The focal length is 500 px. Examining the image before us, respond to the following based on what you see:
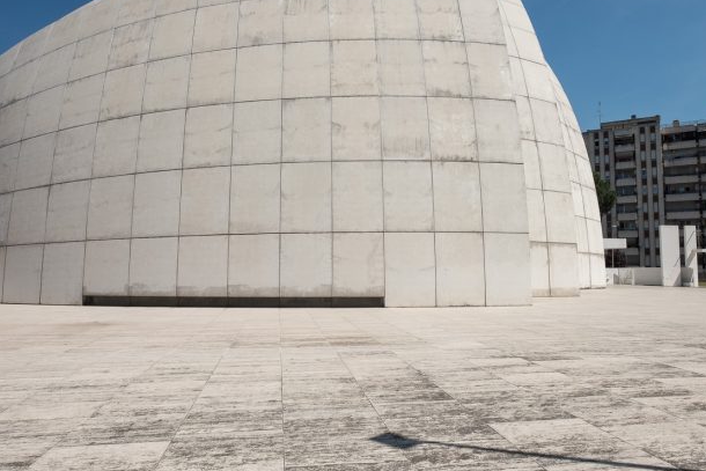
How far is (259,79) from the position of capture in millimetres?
20876

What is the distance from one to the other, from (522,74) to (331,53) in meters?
11.9

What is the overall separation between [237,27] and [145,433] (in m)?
20.8

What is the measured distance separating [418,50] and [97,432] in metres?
19.4

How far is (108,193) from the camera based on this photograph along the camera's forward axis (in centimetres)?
2177

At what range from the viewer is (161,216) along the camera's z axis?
20.8 metres

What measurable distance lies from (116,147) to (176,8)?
7.19 meters

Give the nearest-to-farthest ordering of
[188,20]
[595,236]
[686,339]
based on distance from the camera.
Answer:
1. [686,339]
2. [188,20]
3. [595,236]

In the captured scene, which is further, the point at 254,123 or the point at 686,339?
the point at 254,123

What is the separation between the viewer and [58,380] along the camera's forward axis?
266 inches

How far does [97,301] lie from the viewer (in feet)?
70.5

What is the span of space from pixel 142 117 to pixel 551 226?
19984 mm

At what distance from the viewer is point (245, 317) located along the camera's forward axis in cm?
1554

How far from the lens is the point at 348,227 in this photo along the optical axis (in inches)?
763

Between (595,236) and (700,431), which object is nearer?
(700,431)

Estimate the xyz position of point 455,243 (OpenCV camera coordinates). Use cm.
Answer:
(400, 31, 1927)

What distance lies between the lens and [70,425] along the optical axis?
4799mm

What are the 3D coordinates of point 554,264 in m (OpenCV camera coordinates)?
(10.10, 1.44, 24.60)

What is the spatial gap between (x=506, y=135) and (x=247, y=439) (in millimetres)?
18244

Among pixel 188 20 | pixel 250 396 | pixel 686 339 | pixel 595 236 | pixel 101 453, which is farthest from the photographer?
pixel 595 236

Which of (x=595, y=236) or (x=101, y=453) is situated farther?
(x=595, y=236)

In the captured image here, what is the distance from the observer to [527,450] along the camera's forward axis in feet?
12.8

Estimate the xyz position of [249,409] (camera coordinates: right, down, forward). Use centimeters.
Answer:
(-108, 182, 524)
